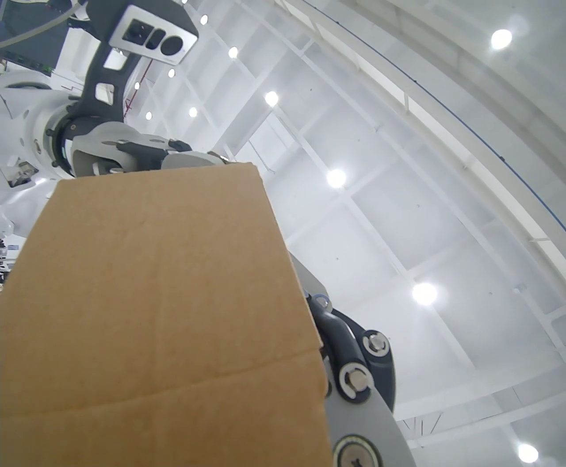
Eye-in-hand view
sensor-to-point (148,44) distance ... 0.13 m
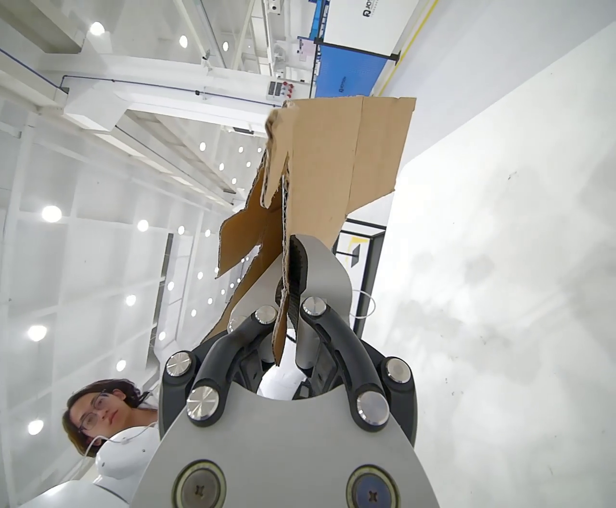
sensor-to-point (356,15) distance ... 2.57 m
